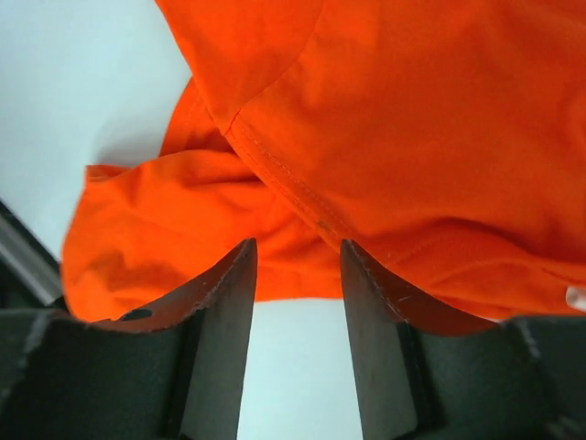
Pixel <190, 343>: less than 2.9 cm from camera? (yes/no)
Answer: no
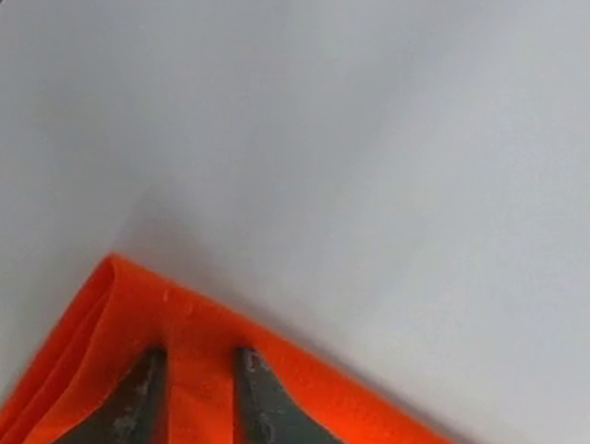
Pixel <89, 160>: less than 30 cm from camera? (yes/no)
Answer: yes
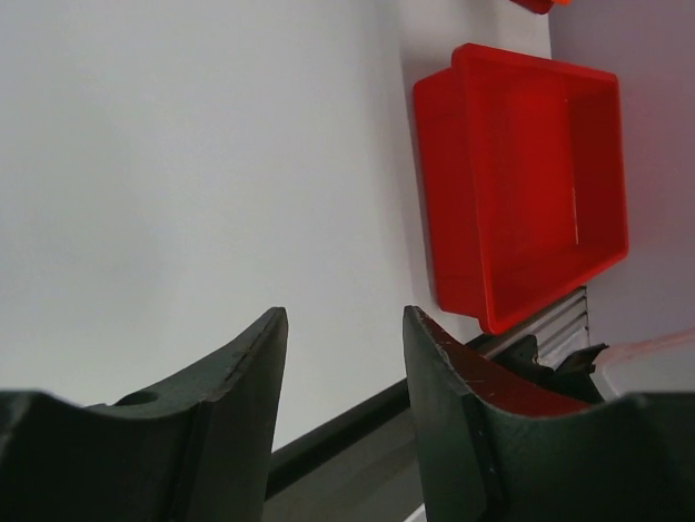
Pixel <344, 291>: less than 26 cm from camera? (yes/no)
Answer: no
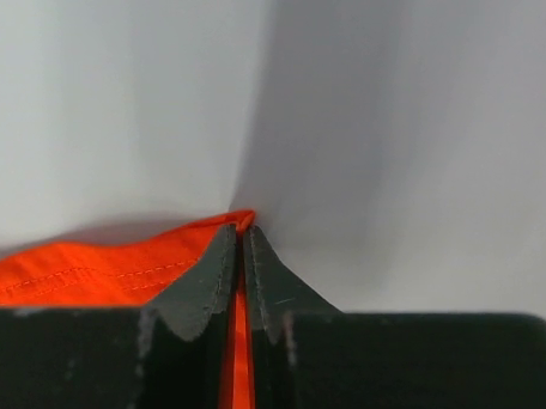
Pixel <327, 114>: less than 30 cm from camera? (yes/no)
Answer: yes
